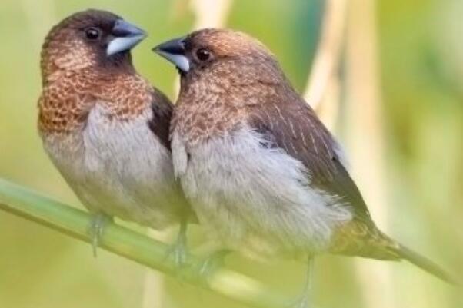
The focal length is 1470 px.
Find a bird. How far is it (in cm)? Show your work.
Pixel: (264, 160)
Edge pixels: (169, 40), (444, 279)
Size in the image = sqrt((444 - 169)**2 + (279 - 40)**2) = 364 px
True size ~ 10.2 cm
Distance = focal length * true size / size in the image = 1470 * 10.2 / 364 = 41.2 cm
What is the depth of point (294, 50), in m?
0.381
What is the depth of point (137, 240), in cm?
34.2
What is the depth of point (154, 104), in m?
0.429
